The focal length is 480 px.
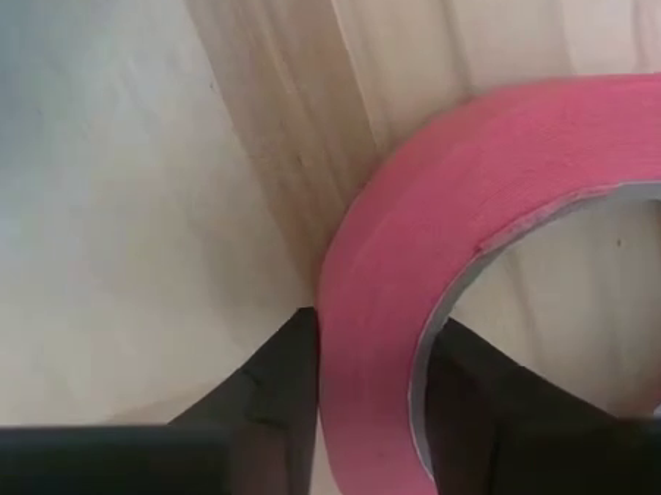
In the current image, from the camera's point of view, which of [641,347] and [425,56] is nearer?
[425,56]

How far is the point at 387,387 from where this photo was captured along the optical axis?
3.37 inches

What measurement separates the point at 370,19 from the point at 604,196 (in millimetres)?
57

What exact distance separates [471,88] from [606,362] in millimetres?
81

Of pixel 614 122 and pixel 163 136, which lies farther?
pixel 163 136

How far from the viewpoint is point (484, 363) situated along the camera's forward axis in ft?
0.247

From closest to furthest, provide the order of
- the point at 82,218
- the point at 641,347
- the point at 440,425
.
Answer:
the point at 440,425, the point at 82,218, the point at 641,347

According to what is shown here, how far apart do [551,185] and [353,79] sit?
4.6 cm

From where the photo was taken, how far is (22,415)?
0.118m

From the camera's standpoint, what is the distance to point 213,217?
0.107 m

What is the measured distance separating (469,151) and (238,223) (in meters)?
0.055

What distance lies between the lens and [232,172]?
10.4 cm

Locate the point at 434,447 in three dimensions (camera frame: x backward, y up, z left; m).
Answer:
(-0.086, -0.036, -0.019)

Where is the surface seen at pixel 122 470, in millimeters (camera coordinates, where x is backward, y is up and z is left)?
(-34, -16, 15)

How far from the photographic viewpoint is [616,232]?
0.379ft

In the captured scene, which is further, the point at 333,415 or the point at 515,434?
the point at 333,415

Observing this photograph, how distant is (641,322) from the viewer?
12.3cm

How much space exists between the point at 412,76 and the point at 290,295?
56 mm

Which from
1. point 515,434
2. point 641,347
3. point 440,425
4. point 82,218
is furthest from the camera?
point 641,347

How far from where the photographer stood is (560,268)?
0.117 m

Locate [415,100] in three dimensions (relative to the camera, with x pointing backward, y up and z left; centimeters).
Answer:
(-10.3, 3.2, -1.8)

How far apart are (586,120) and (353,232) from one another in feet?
0.137

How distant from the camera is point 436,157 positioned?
77mm
